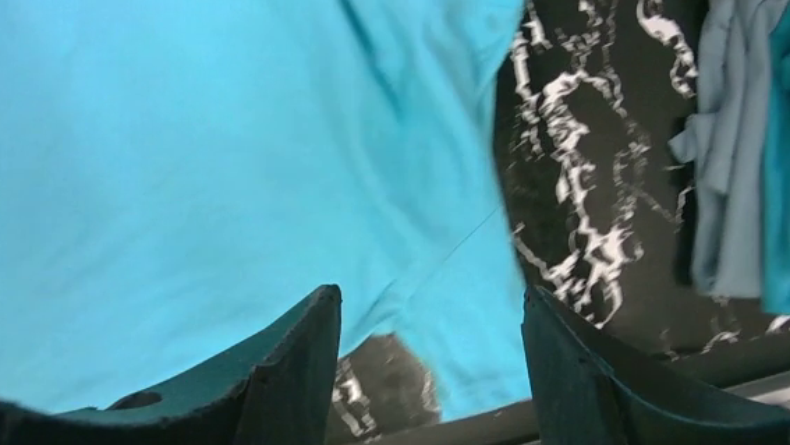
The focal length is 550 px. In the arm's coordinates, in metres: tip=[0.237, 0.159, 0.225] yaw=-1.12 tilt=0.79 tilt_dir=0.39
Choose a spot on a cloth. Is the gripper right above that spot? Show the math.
Cloth: at (240, 80)
Going straight down, the gripper lands at: (414, 235)
Gap right in the image ≈ -0.104 m
Gap up in the image ≈ 0.095 m
Image right, in the arm's axes = (cos(yaw), sin(yaw)) = (cos(-1.12), sin(-1.12)) = (0.436, -0.900)
Image up, in the arm's axes = (-sin(yaw), cos(yaw)) = (0.900, 0.436)
Move = gap right * image right + gap up * image up = -0.104 * (0.436, -0.900) + 0.095 * (0.900, 0.436) = (0.040, 0.135) m
New position = tip + move = (0.237, 0.159) + (0.040, 0.135) = (0.277, 0.294) m
Distance to move = sqrt(0.040^2 + 0.135^2) = 0.141 m
Lined up (within 0.02 m)? 0.141 >= 0.02, so no
